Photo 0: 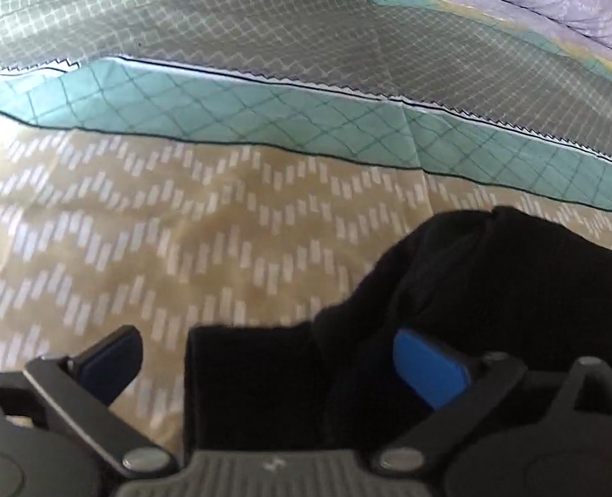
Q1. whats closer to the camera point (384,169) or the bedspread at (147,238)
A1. the bedspread at (147,238)

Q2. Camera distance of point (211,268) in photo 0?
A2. 16.3cm

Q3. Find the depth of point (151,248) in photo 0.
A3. 16.1cm

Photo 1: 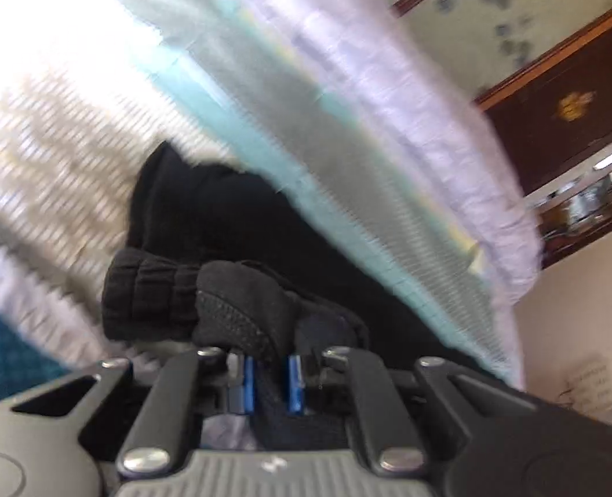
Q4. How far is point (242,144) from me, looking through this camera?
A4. 47.3cm

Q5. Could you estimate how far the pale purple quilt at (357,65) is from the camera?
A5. 91.6cm

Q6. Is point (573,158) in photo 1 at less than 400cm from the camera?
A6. yes

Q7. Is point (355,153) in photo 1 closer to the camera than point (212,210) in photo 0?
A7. no

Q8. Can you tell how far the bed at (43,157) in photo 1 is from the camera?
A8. 26.4cm

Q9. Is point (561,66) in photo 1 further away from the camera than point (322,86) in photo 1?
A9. yes

